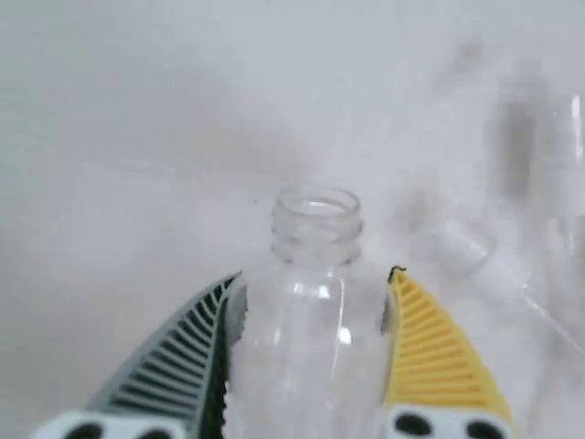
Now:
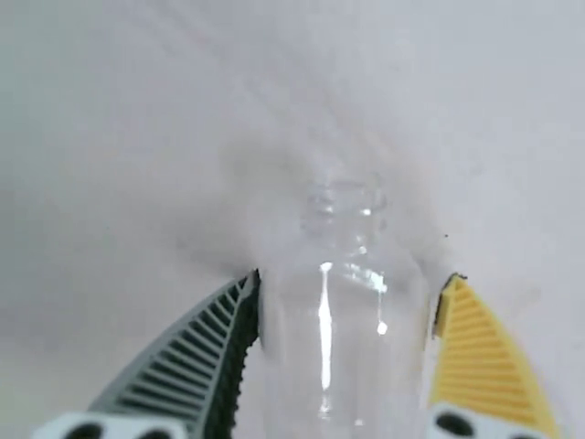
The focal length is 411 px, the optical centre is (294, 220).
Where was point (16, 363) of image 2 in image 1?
[39, 413]
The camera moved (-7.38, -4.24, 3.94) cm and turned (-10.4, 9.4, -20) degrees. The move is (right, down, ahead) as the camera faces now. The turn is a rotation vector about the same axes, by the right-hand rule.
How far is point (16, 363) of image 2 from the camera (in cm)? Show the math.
Same point in image 1: (39, 413)
Lens distortion: small
Corrected for the turn = (39, 413) rotated by (10.4, -9.4, 20) degrees = (-93, 233)
Shift in y = 233 − 363 = -130 px
Pixels from centre = 233 − 220 = 13 px
Depth = (focal length × move down − pixels from centre × move ahead) ÷ shift = (411 × (-4.24) − 13 × 3.94) ÷ (-130) = (-1742.64 − 51.22) ÷ (-130) = -1793.86 ÷ (-130) = 13.8 cm
